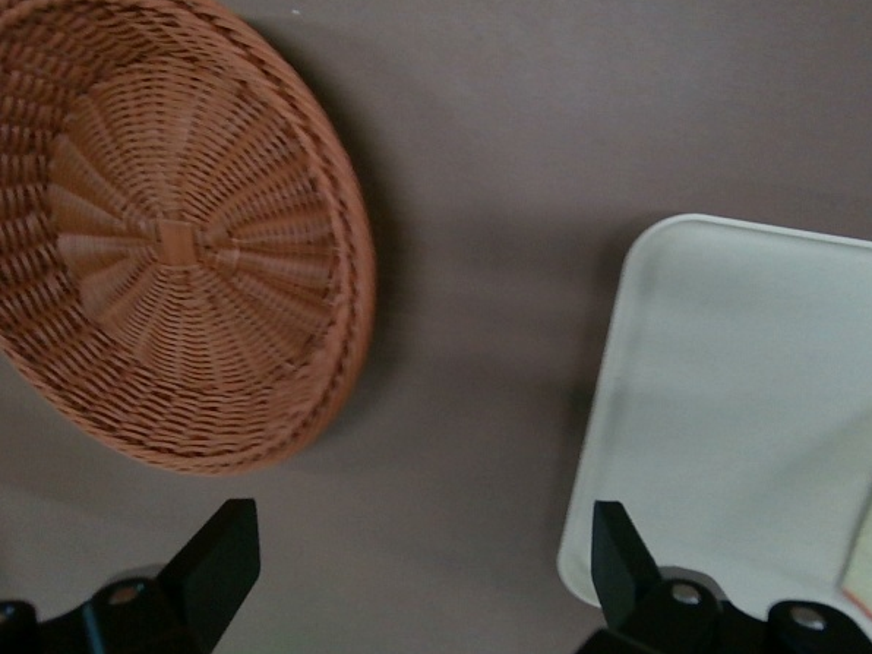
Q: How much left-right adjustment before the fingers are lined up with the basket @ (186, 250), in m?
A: left: 0.170
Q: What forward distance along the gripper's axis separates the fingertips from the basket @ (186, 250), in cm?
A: 21.4
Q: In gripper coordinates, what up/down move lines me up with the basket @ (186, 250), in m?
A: up: 0.066
